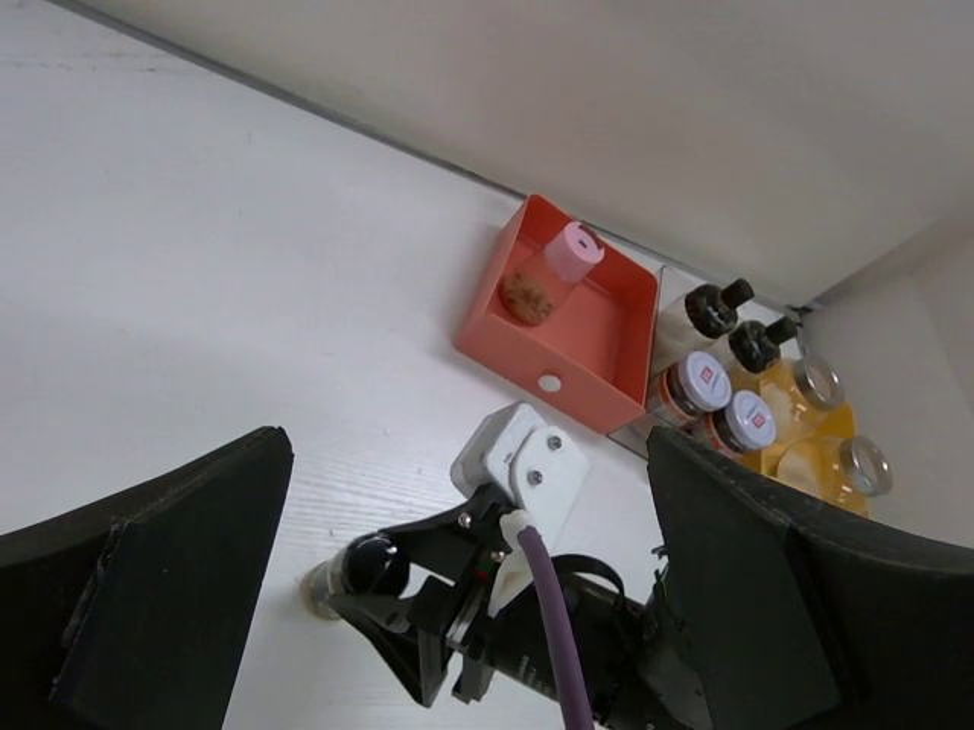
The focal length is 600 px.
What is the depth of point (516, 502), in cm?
21.6
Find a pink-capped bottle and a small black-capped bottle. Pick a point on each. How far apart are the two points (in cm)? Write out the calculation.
Pink-capped bottle: at (550, 274), depth ≈ 57.8 cm
Small black-capped bottle: at (702, 315), depth ≈ 61.6 cm
Offset across the image ≈ 16.6 cm
Depth offset = 61.6 - 57.8 = 3.8 cm
Straight-line distance = √(offset across the image² + depth offset²) = √(16.6² + 3.8²) = 17.0 cm
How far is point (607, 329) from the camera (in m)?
0.688
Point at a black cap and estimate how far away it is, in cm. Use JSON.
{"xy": [738, 292], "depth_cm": 60.1}
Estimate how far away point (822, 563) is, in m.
0.072
